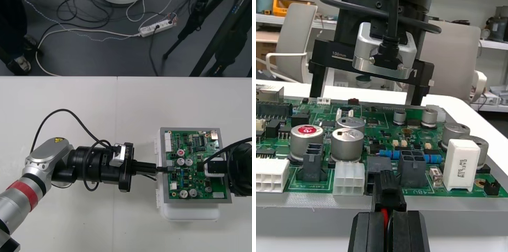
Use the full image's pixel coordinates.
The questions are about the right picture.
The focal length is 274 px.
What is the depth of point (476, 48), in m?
1.751
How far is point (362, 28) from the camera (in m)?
0.194
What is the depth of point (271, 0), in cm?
235.0
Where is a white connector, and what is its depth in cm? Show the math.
Pixel: (348, 177)
Edge pixels: (334, 177), (364, 179)
Size in the image = sqrt((364 - 334)^2 + (179 - 177)^2) = 30 px
True size ≈ 1.4 cm
Distance from the camera = focal length * true size / size in the image = 274 * 1.4 / 30 = 12.8 cm
